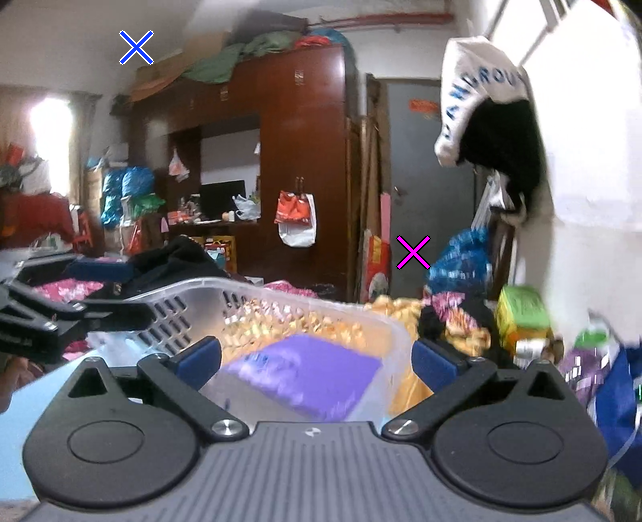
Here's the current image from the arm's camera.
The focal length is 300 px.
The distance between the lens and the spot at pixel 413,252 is 2.49 m.
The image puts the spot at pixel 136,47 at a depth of 2.41 m.
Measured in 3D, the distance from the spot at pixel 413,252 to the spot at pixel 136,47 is 4.06 m.
